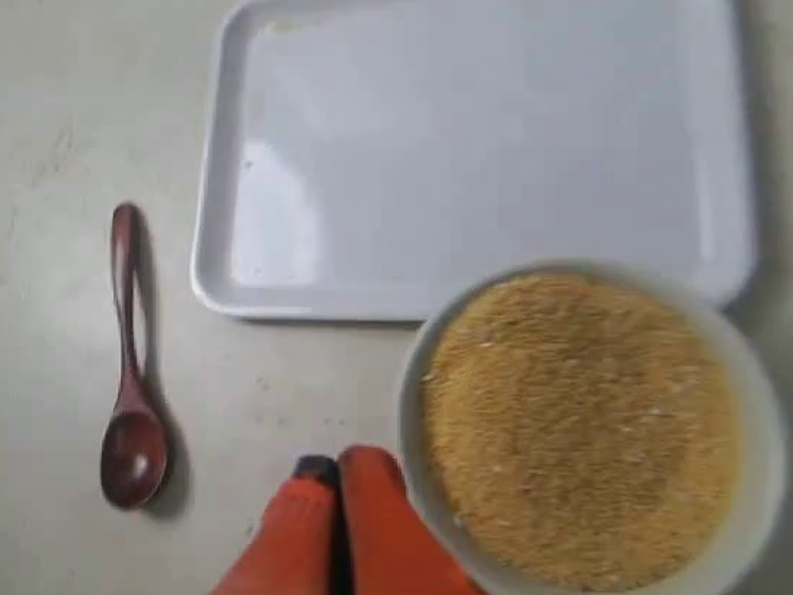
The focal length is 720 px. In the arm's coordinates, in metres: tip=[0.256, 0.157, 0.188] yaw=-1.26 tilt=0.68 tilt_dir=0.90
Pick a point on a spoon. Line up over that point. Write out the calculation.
Spoon: pixel (134, 377)
Going straight down, the gripper lands at: (502, 486)
Error right in the picture: about -0.199 m
Error up in the picture: about 0.049 m
Picture right, in the arm's axes = (cos(yaw), sin(yaw)) = (cos(-1.26), sin(-1.26)) = (0.306, -0.952)
Picture up, in the arm's axes = (-sin(yaw), cos(yaw)) = (0.952, 0.306)
Move = error right * picture right + error up * picture up = -0.199 * (0.306, -0.952) + 0.049 * (0.952, 0.306) = (-0.014, 0.204) m
Target = tip + move = (0.256, 0.157) + (-0.014, 0.204) = (0.242, 0.361) m
Distance to move = sqrt((-0.014)^2 + 0.204^2) = 0.204 m
Lined up before the move (within 0.02 m)? 0.204 >= 0.02, so no
